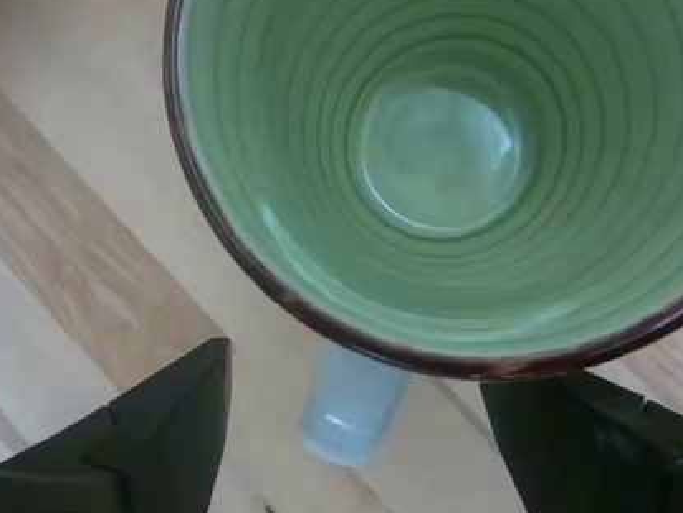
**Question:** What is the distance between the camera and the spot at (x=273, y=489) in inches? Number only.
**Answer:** 7.3

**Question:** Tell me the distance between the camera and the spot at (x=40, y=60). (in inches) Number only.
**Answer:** 7.4

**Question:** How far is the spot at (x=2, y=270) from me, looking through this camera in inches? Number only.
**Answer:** 7.7

